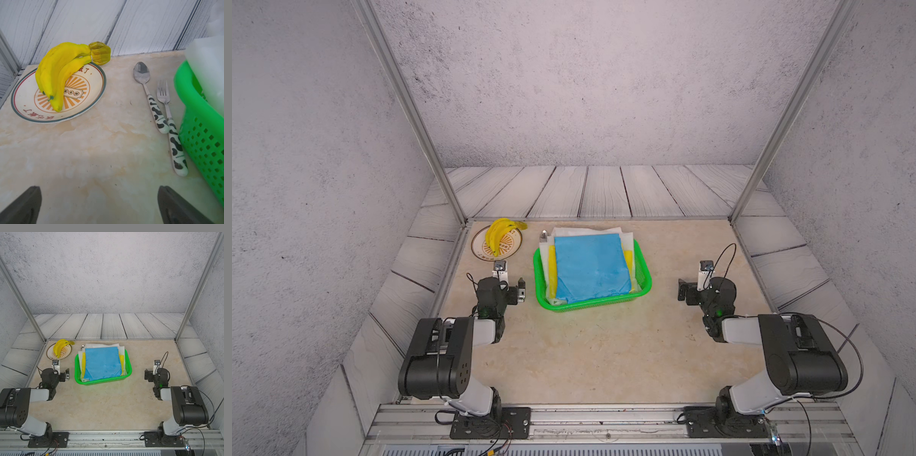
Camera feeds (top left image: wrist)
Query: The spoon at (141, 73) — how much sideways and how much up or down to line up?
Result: To point right at the spoon at (141, 73), I need to shift 10.1cm right and 4.6cm up.
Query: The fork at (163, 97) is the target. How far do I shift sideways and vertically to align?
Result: To aim the arm at the fork at (163, 97), jog it 13.0cm right and 1.5cm up.
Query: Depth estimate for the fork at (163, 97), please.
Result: From the lens, the fork at (163, 97) is about 23.7cm away.
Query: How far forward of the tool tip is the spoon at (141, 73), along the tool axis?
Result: For the fingertips to be even with the spoon at (141, 73), the arm must advance 22.3cm.
